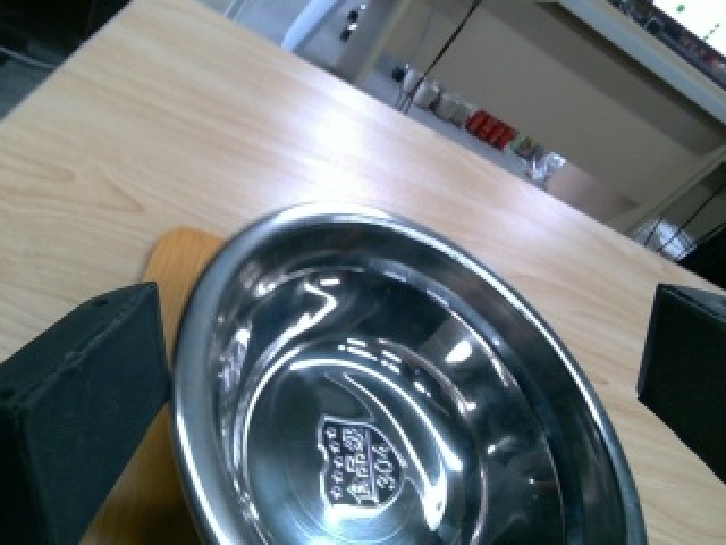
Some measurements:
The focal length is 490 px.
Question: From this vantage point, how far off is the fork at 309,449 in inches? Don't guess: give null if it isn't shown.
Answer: null

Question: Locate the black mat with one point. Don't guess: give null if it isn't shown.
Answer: null

